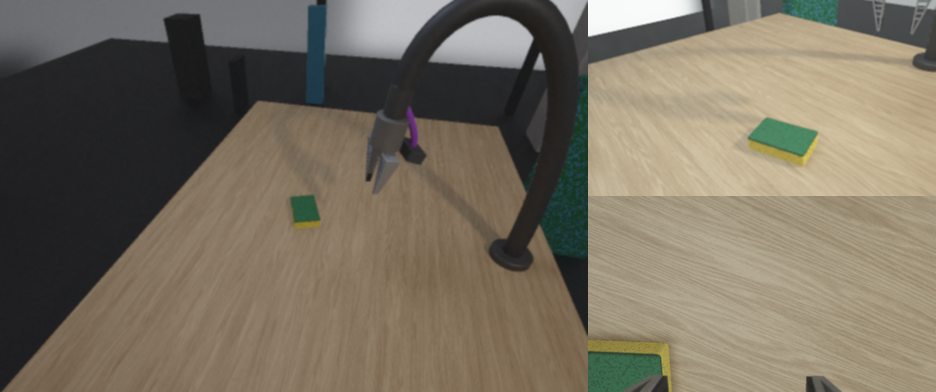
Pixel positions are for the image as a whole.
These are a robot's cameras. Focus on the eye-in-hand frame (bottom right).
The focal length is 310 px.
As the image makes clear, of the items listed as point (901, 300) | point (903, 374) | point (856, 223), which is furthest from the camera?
point (903, 374)

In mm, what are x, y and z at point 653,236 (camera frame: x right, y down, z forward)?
(-92, -49, 263)

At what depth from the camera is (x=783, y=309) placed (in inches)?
11.09

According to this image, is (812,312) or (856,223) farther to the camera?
(812,312)

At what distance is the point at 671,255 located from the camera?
0.880 ft

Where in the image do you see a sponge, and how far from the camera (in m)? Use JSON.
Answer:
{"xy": [625, 364], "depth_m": 0.273}

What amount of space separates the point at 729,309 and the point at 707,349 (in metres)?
0.047

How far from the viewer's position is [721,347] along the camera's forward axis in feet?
0.973

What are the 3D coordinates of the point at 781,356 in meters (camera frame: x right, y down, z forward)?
(0.019, 0.060, 0.298)

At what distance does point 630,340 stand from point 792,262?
0.171 meters

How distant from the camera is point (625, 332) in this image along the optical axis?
0.294 m

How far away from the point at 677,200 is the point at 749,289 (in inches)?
3.75

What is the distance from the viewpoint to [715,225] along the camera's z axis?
259mm

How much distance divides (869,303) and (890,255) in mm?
45

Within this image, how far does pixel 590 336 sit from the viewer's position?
0.972ft

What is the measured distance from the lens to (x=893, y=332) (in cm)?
28.6

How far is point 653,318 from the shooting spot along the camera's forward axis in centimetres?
28.8

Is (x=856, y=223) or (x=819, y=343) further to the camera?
(x=819, y=343)
